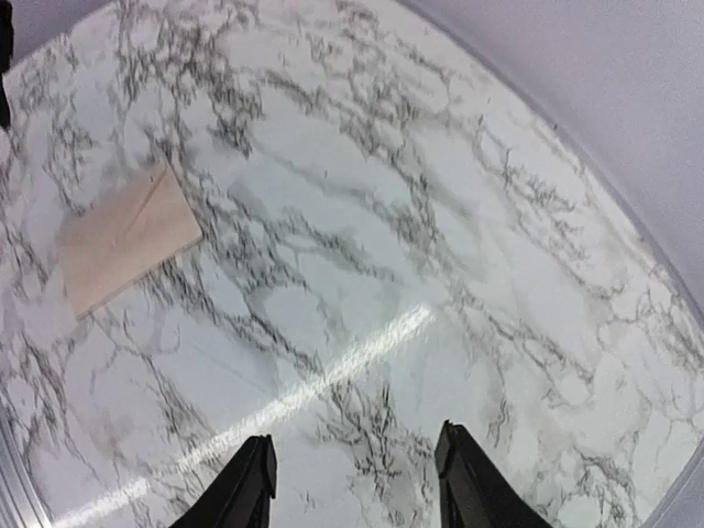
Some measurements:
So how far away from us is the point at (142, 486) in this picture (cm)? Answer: approx. 26.0 centimetres
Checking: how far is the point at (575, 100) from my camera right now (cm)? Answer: approx. 36.7 centimetres
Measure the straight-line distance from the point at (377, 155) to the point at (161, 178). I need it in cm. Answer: approx. 22.9 centimetres
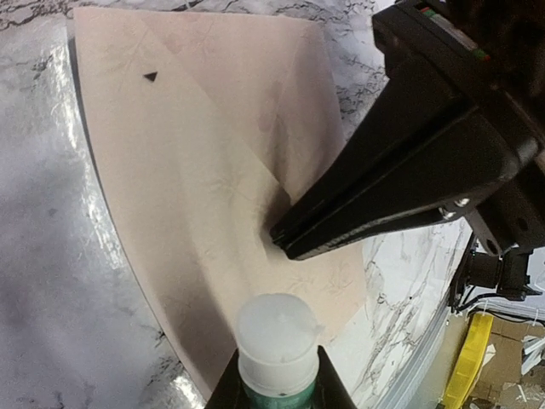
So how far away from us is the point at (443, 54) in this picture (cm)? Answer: approx. 6.9 centimetres
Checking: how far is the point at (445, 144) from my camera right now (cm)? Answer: approx. 6.8 centimetres
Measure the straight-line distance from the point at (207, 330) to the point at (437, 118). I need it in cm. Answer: approx. 10.0 centimetres
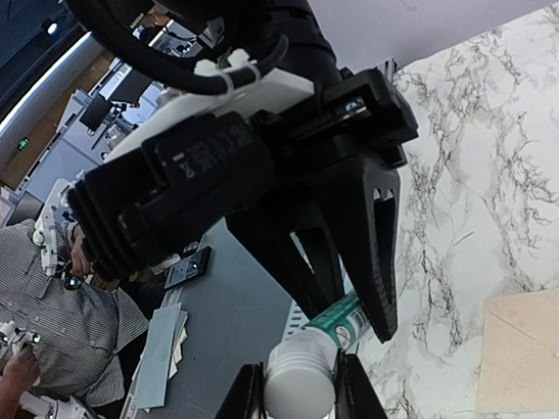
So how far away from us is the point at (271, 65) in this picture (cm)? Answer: approx. 9.8 centimetres
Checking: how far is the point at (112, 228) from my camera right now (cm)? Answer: approx. 6.6 centimetres
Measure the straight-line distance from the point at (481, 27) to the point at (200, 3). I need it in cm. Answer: approx. 64.5 centimetres
